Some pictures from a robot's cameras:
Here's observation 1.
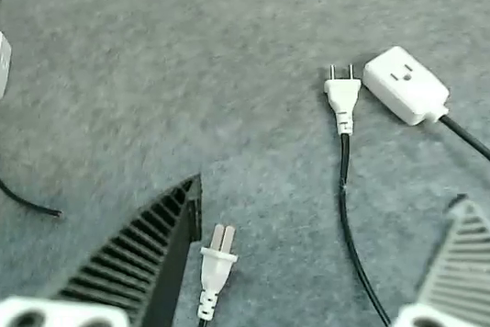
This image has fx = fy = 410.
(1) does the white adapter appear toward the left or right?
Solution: right
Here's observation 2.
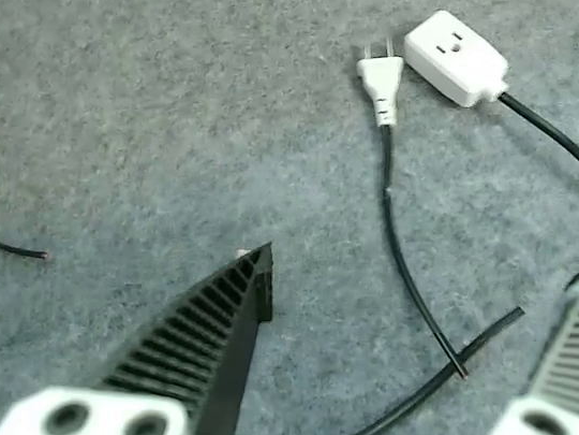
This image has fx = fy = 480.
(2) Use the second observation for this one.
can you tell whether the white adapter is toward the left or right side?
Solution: right
